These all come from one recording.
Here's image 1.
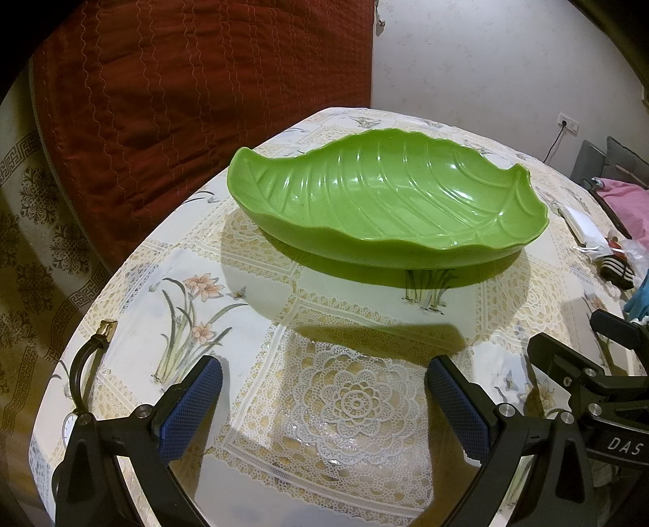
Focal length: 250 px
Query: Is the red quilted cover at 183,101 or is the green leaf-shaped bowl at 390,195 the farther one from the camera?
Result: The red quilted cover.
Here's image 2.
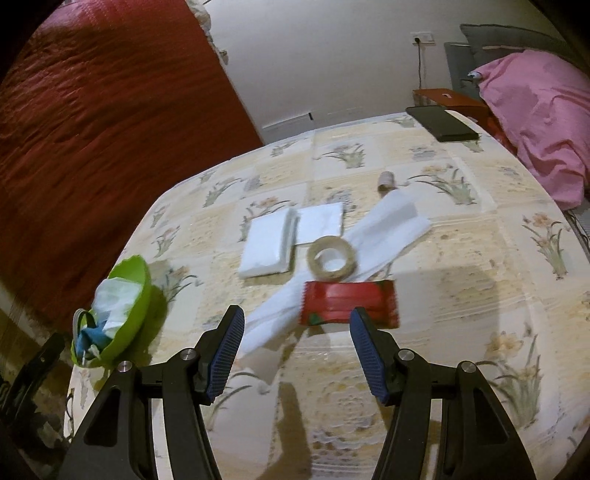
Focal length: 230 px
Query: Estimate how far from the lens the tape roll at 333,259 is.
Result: ~18.8 cm.
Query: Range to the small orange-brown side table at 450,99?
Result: ~82.0 cm.
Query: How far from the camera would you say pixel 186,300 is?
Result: ~23.5 cm.
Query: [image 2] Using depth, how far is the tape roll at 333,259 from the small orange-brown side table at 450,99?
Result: ~133.4 cm.
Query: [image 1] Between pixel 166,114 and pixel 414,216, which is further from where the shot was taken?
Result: Pixel 166,114.
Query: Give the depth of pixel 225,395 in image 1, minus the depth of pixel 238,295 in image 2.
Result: -10.9 cm.
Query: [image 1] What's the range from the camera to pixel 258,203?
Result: ~15.7 cm.
